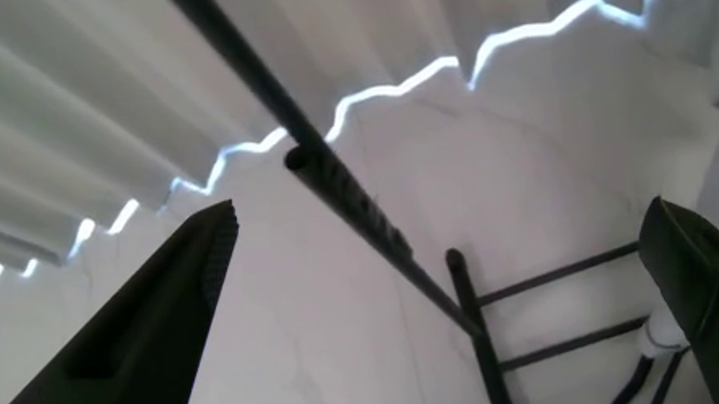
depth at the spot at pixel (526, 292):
104.8 cm
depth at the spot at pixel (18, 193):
142.0 cm
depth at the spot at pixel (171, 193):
155.2 cm
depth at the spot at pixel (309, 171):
45.7 cm
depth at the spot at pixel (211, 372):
125.4 cm
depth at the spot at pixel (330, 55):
131.2 cm
